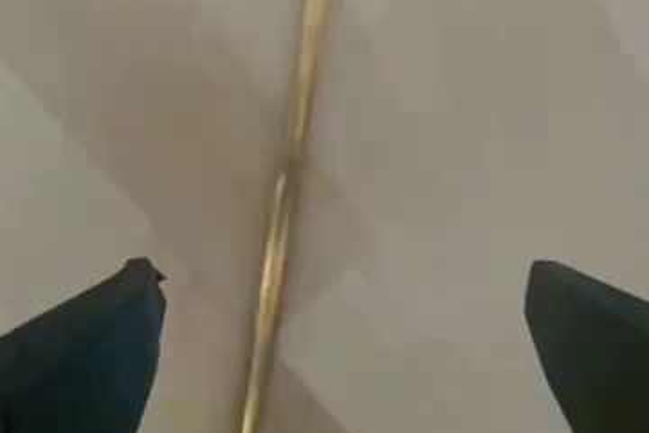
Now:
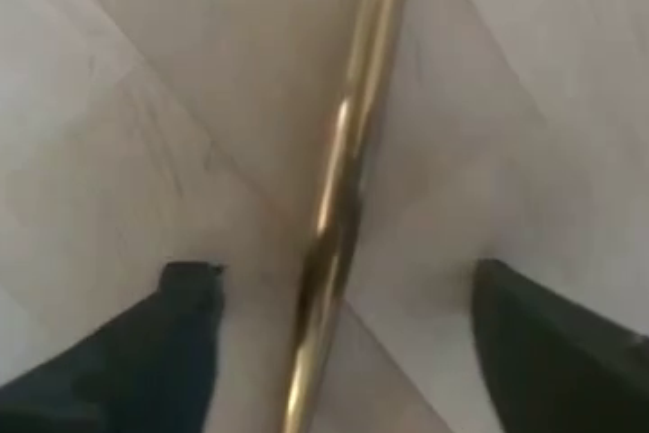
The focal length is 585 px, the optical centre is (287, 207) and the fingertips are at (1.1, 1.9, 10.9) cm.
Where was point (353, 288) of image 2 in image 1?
[284, 348]
